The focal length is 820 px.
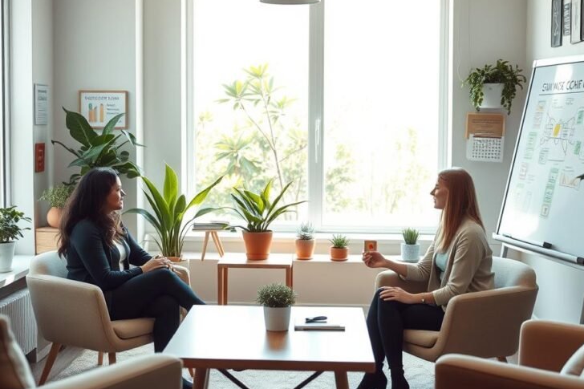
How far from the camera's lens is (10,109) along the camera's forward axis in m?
5.15

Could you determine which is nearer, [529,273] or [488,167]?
[529,273]

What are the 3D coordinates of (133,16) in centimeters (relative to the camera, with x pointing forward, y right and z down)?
(550, -107, -120)

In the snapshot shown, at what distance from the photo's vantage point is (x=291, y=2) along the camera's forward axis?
4039 mm

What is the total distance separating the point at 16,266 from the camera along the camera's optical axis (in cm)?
473

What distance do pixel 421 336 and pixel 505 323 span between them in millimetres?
382

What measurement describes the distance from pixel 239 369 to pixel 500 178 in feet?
10.5

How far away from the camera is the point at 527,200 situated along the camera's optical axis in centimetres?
456

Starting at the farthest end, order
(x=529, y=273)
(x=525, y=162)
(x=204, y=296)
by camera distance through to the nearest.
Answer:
(x=204, y=296) → (x=525, y=162) → (x=529, y=273)

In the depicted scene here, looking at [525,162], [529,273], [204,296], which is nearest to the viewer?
[529,273]

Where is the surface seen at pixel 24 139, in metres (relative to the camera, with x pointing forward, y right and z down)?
(5.16, -1.70, -0.35)

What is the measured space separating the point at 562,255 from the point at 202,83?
2968 millimetres

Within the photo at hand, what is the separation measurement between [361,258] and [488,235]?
93 cm

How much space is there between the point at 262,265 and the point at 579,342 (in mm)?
2465

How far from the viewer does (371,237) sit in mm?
5798

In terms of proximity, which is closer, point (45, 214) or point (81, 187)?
point (81, 187)

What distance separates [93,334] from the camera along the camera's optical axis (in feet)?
12.4

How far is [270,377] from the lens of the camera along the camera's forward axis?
4.40 metres

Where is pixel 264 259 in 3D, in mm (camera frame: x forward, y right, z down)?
(5111, -173, 405)

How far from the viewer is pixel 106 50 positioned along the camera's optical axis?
5.55m

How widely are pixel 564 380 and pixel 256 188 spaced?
3.98 m

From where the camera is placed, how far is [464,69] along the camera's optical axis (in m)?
5.65

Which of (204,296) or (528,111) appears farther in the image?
(204,296)
